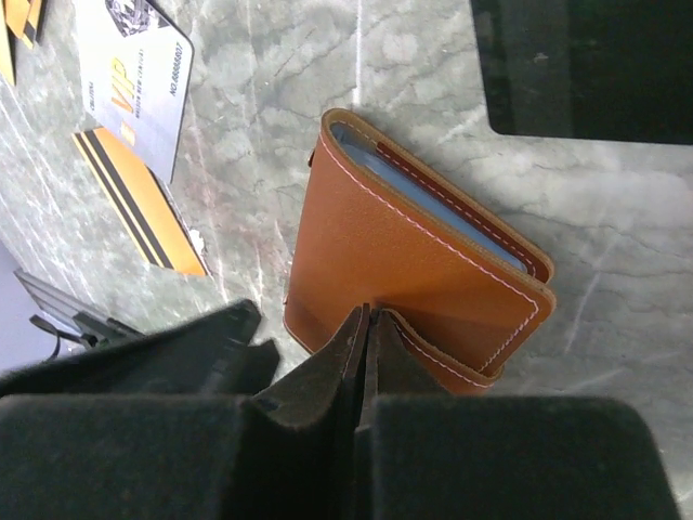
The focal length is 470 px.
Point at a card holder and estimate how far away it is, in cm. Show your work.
Pixel: (406, 249)
Endpoints: (303, 211), (506, 358)
Apparent span = √((506 − 303)² + (358 − 211)²) = 251 px
Actual span ≈ 7.2 cm
Depth = focal length × actual span / apparent span = 470 × 7.2 / 251 = 13.5 cm
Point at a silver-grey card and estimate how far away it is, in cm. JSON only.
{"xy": [134, 49], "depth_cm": 17.4}
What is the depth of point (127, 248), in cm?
31.2
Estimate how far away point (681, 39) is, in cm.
7.7
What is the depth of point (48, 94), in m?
0.249
